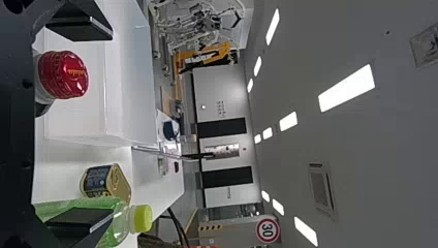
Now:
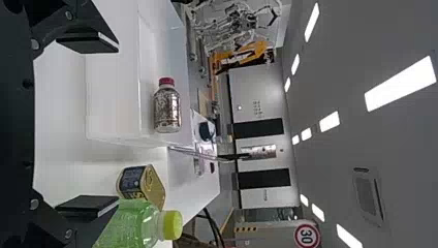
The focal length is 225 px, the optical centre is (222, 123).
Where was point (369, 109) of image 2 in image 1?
[322, 110]
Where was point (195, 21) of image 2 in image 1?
[158, 17]
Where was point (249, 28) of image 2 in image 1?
[213, 29]
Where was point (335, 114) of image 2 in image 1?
[293, 114]
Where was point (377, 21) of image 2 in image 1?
[329, 30]
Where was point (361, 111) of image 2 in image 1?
[315, 111]
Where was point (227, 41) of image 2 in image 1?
[191, 41]
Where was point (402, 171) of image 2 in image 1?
[349, 165]
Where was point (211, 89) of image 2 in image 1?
[174, 88]
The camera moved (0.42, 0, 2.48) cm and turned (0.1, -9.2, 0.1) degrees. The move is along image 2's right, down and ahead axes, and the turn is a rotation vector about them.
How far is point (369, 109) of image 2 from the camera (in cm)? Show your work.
Same point in image 1: (322, 110)
Lens distortion: small
With the camera's turn undone = (322, 110) rotated by (-0.1, 9.2, -0.1) degrees = (369, 109)
Disparity in x = 369 − 369 = 0 px, too small to triangulate
Estimated depth ≈ 306.6 cm
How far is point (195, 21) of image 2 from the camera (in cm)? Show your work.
Same point in image 1: (158, 17)
Lens distortion: small
With the camera's turn undone = (158, 17) rotated by (-0.1, 9.2, -0.1) degrees = (196, 21)
Disparity in x = 196 − 195 = 1 px, too small to triangulate
Estimated depth ≈ 446.3 cm
